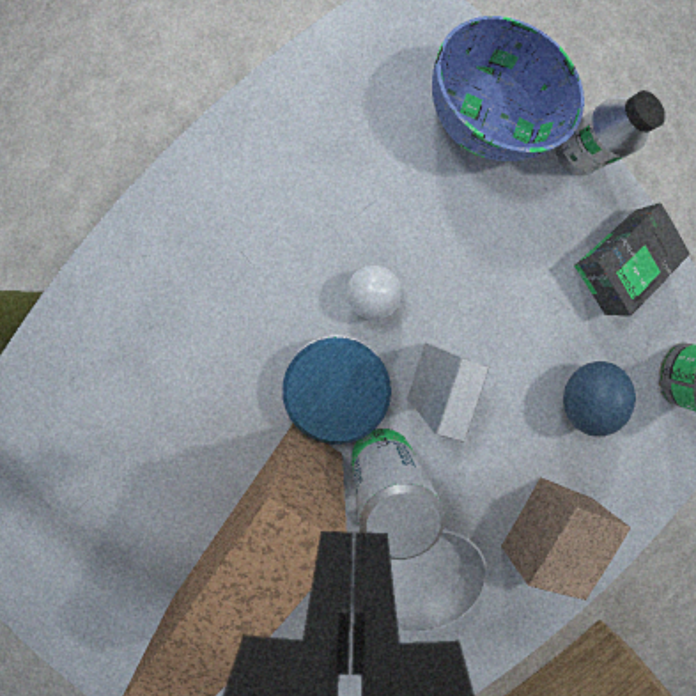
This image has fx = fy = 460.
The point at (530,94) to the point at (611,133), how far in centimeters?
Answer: 10.9
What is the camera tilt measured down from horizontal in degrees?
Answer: 84
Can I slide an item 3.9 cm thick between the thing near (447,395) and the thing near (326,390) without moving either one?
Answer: Nope.
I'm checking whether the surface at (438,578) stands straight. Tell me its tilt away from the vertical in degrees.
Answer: 90
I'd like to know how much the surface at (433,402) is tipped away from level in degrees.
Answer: 90
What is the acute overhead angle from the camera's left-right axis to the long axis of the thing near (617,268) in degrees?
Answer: 39
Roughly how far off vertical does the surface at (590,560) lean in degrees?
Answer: 90
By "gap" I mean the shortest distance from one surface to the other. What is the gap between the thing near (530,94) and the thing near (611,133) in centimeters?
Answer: 0.7
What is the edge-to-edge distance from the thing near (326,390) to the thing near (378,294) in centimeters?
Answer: 1.8
